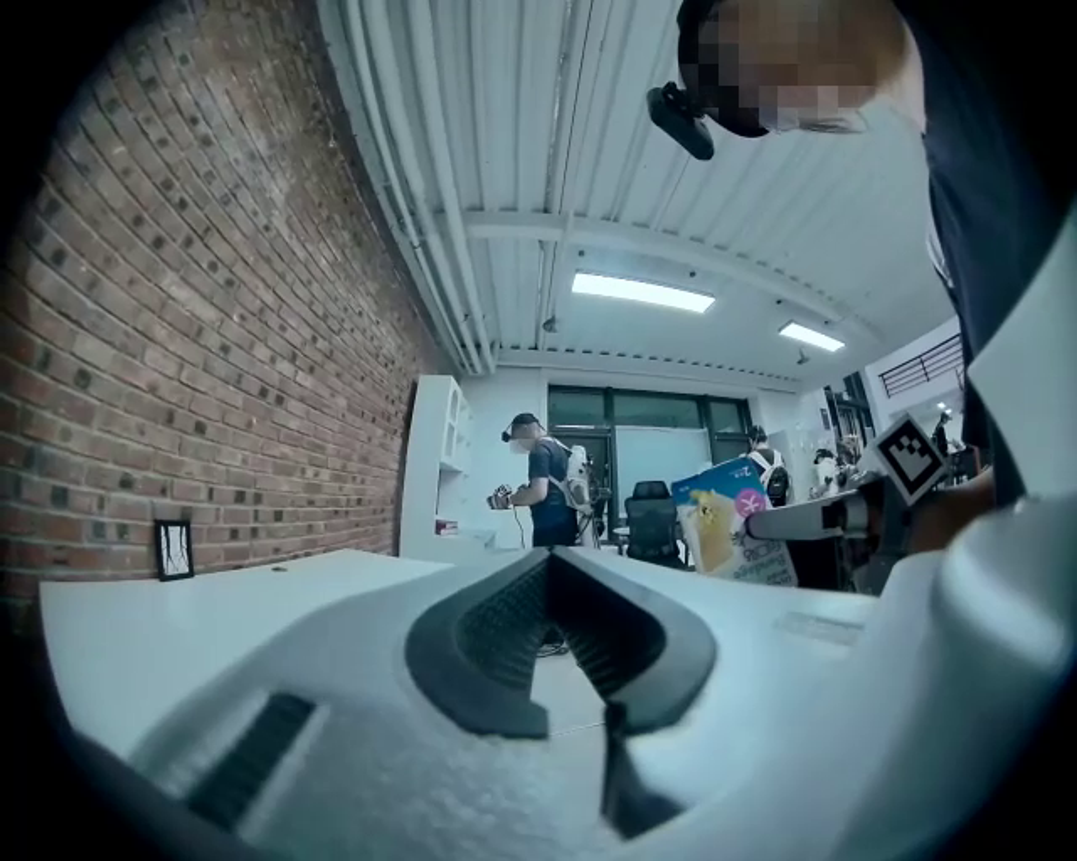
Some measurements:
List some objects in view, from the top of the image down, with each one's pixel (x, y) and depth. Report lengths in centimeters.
- white bookshelf: [440, 444]; 171.5 cm
- white backpack: [576, 490]; 147.4 cm
- black office chair: [652, 512]; 231.8 cm

